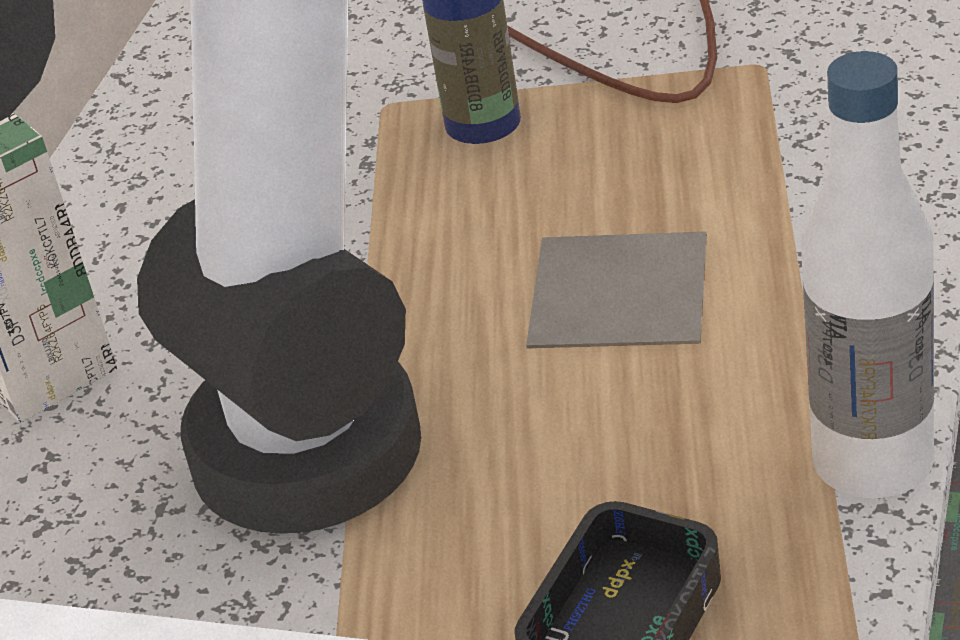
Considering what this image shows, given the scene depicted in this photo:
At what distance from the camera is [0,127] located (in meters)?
1.12

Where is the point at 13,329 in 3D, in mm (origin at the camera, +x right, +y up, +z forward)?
(-250, -5, 1159)

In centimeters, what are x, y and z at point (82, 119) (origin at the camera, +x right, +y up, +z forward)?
(-26.0, 13.1, 141.9)

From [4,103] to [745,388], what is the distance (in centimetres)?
41.1

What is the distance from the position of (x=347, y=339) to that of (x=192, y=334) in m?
0.07

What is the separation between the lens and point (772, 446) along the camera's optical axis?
1098 millimetres

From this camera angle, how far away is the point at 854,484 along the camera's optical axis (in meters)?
1.06

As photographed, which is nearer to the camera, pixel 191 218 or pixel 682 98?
pixel 191 218

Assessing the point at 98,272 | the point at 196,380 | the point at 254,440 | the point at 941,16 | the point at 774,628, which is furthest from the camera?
the point at 941,16

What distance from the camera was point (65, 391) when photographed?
1.20 m

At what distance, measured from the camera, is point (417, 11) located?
4.806 ft

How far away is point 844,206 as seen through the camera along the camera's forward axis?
0.96 metres

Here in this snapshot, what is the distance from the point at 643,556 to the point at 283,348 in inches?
7.90

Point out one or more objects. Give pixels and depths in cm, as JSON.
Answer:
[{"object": "tile", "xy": [619, 290], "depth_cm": 120.5}]

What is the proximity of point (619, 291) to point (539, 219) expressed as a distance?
0.09 meters

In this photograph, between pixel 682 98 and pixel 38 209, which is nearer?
pixel 38 209

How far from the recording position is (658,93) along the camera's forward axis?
1.34m

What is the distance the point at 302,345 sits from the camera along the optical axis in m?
1.03
